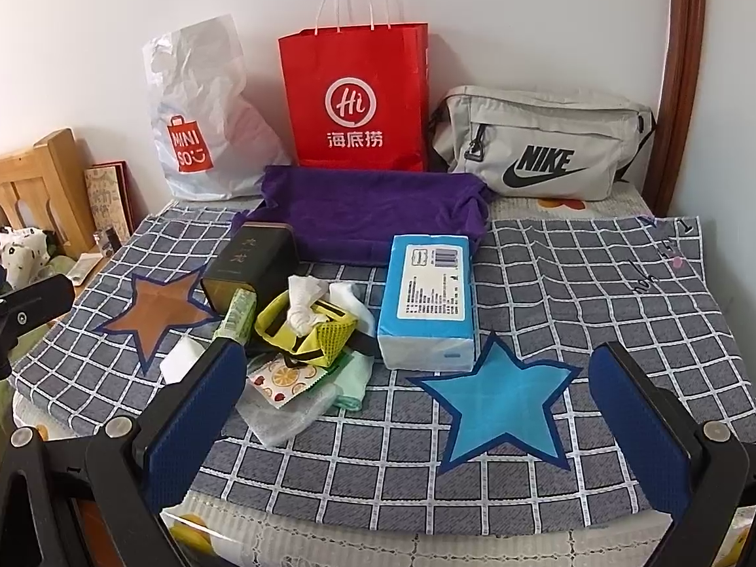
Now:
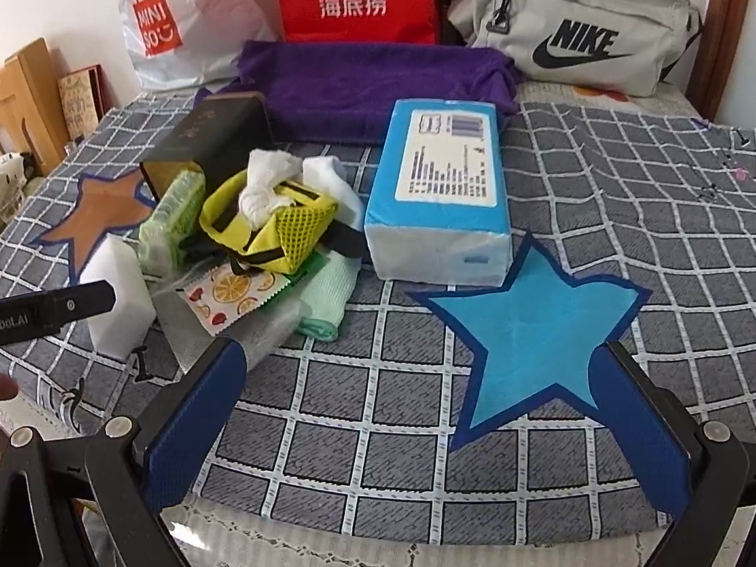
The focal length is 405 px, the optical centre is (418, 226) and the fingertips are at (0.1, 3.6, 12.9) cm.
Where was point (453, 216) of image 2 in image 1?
[436, 328]
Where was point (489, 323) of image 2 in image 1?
[462, 396]
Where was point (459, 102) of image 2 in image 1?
[441, 236]
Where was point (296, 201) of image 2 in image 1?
[329, 318]
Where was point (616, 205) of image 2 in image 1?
[560, 306]
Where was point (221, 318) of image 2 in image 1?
[280, 397]
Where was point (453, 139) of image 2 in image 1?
[436, 270]
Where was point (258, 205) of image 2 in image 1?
[302, 320]
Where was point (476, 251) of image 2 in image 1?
[451, 350]
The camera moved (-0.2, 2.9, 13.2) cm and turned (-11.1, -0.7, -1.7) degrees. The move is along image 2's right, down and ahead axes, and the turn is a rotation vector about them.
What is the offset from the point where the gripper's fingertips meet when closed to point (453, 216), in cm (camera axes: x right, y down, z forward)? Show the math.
Match in image 1: (436, 328)
Lens distortion: too large to triangulate
Estimated depth ≈ 24.2 cm
Right of the camera = (x - centre x) × depth / focal length = (453 - 418) × 24.2 / 405 = 2.1 cm
Down from the camera = (y - centre y) × depth / focal length = (216 - 226) × 24.2 / 405 = -0.6 cm
Offset = (right, down, depth) - fingertips = (2.1, -0.6, 24.2) - (0.1, 3.6, 12.9) = (2.0, -4.2, 11.3) cm
Is that point where the fingertips would close? no
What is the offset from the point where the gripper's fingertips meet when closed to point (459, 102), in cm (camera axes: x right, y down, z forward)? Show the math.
Match in image 1: (441, 236)
Lens distortion: too large to triangulate
Estimated depth ≈ 33.9 cm
Right of the camera ≈ 3.6 cm
Down from the camera ≈ -10.8 cm
Offset = (right, down, depth) - fingertips = (3.6, -10.8, 33.9) - (0.1, 3.6, 12.9) = (3.5, -14.4, 21.0) cm
Is that point where the fingertips would close? no
